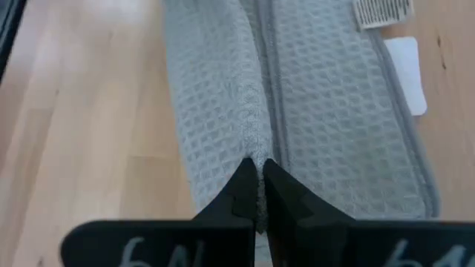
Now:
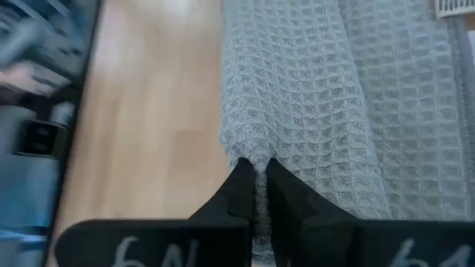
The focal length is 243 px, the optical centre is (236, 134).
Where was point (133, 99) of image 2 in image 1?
[73, 111]
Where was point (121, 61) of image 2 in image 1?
[56, 62]
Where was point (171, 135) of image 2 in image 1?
[128, 161]
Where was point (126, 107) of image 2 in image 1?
[62, 120]
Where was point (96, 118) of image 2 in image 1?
[12, 129]
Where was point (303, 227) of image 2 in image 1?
on the gripper
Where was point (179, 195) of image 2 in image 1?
hidden
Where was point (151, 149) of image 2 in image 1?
[98, 176]
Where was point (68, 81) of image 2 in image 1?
out of view
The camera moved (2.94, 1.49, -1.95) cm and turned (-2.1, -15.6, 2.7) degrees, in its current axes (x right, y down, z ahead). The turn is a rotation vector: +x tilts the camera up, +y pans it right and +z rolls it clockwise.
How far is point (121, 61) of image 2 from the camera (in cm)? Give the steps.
Same point in image 1: (56, 62)
Lens distortion: small
Corrected for the turn = (56, 62) rotated by (2.1, 15.6, -2.7) degrees = (139, 69)
Disparity in x = 139 - 121 = 18 px
Pixels from centre = 139 - 236 = -97 px
Depth = (focal length · move right - pixels from centre · move ahead) / disparity = (243 · 2.94 - (-97) · (-1.95)) / 18 = (714.42 - 189.15) / 18 = 525.27 / 18 = 29.2 cm
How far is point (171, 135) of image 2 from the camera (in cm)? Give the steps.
Same point in image 1: (128, 161)
Lens distortion: small
Corrected for the turn = (128, 161) rotated by (2.1, 15.6, -2.7) degrees = (202, 153)
Disparity in x = 202 - 171 = 31 px
Pixels from centre = 202 - 236 = -34 px
Depth = (focal length · move right - pixels from centre · move ahead) / disparity = (243 · 2.94 - (-34) · (-1.95)) / 31 = (714.42 - 66.3) / 31 = 648.12 / 31 = 20.9 cm
